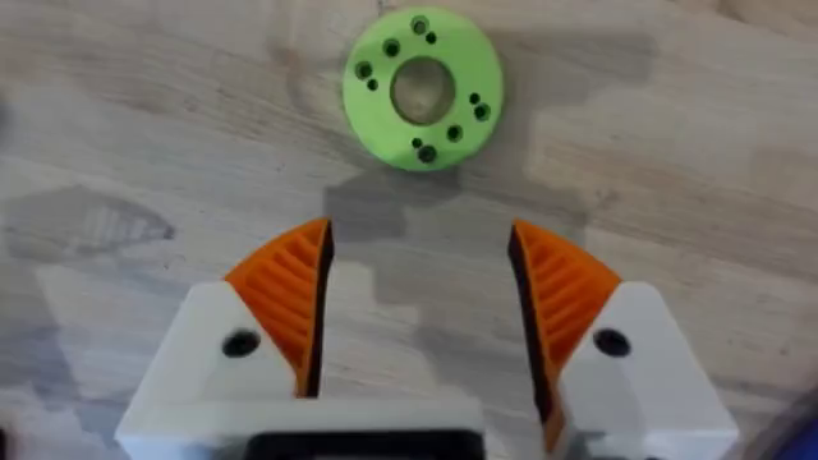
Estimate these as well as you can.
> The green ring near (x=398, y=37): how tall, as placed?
about 19 millimetres
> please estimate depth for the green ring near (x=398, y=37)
about 248 millimetres
